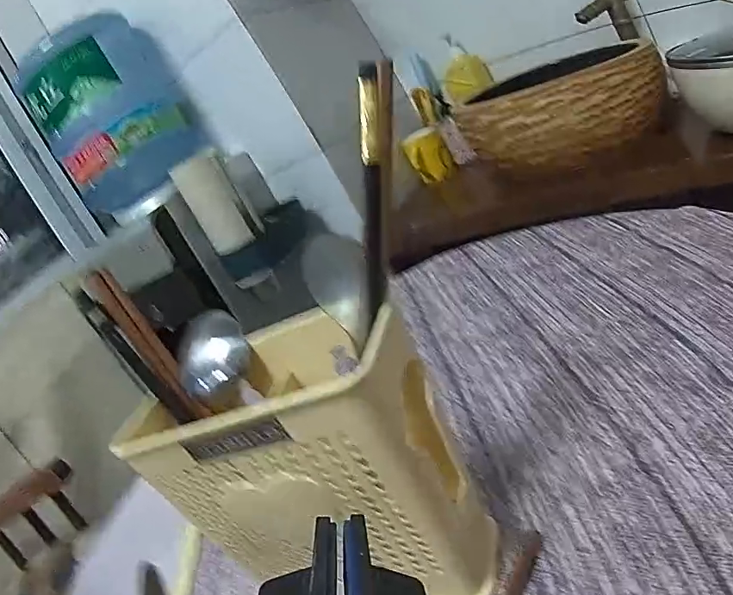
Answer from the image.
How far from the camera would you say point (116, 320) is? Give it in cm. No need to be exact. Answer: About 27 centimeters.
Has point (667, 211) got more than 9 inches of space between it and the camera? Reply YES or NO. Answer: YES.
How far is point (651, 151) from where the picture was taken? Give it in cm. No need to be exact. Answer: About 68 centimeters.
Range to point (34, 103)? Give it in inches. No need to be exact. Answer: About 32 inches.
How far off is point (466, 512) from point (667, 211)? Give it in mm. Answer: About 433 millimeters.
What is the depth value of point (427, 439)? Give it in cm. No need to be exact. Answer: About 22 centimeters.
